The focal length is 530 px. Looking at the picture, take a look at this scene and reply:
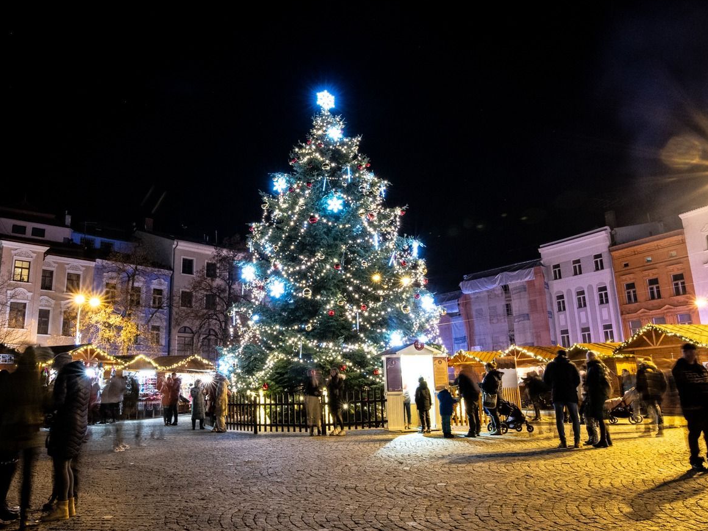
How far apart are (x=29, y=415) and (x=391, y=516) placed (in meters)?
3.97

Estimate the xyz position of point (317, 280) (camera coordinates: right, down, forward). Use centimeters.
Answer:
(-128, 56, 1792)

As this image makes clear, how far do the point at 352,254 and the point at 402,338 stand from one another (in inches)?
145

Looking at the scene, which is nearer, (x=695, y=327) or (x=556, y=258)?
(x=695, y=327)

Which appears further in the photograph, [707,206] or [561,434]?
[707,206]

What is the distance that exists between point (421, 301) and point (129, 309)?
2573cm

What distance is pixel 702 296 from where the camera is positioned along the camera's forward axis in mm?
39372

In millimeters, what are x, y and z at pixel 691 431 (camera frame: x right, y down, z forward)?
(5019, 2508, 8116)

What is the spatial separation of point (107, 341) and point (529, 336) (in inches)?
1363

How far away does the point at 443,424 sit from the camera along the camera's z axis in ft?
46.7

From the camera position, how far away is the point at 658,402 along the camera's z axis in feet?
46.3

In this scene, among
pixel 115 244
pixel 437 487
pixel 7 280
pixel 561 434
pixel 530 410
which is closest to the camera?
pixel 437 487

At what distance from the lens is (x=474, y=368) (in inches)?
1196

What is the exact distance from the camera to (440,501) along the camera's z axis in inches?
242

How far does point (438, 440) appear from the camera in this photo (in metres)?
13.1

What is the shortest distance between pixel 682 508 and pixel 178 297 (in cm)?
4214

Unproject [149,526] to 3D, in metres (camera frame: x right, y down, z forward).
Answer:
(-2.14, 2.73, 5.26)

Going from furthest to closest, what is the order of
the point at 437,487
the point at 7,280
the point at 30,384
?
the point at 7,280, the point at 437,487, the point at 30,384

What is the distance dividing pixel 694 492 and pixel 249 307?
1486cm

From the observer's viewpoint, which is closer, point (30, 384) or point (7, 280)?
point (30, 384)

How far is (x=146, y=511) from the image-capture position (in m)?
5.92

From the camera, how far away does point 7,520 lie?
17.9 ft

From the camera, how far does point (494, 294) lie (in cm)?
5097
